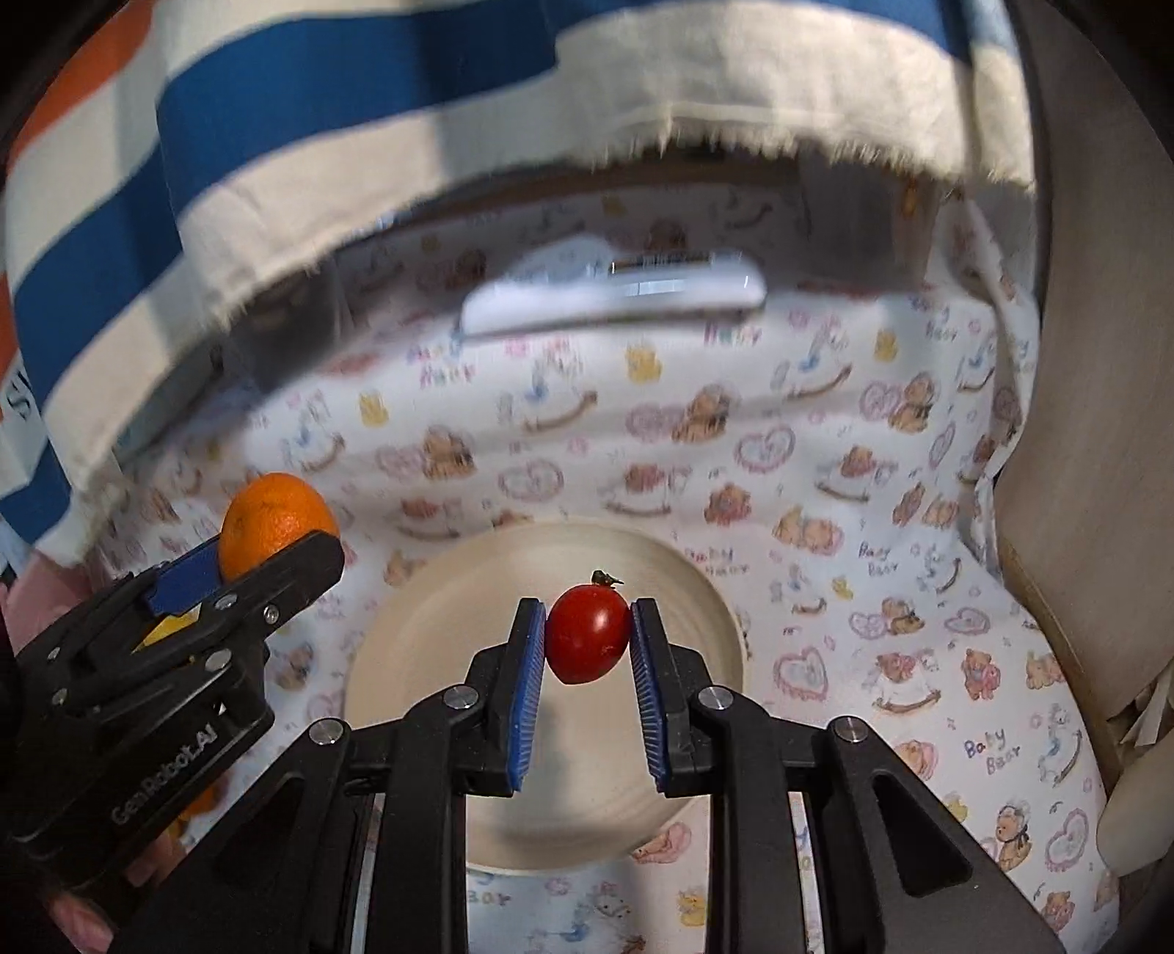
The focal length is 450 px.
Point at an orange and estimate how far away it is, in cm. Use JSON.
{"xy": [271, 523], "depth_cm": 12.1}
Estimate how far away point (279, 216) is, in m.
0.109
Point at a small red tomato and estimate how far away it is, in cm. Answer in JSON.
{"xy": [588, 635], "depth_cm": 11.1}
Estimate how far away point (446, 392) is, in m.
0.199
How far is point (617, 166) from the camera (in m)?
0.257
